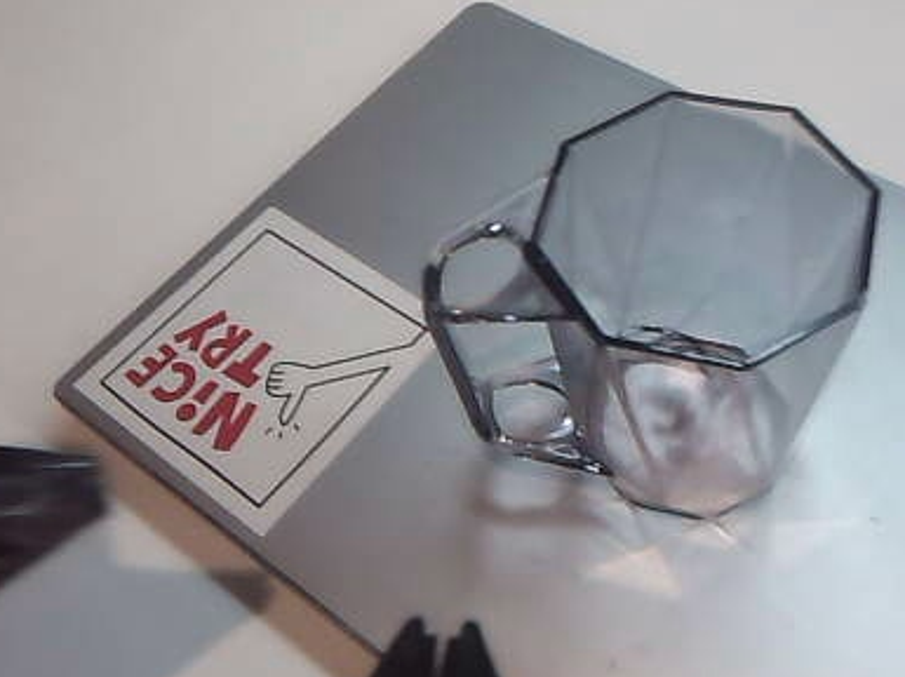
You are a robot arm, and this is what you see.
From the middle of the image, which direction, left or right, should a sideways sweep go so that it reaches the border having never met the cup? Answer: left
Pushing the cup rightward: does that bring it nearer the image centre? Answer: no
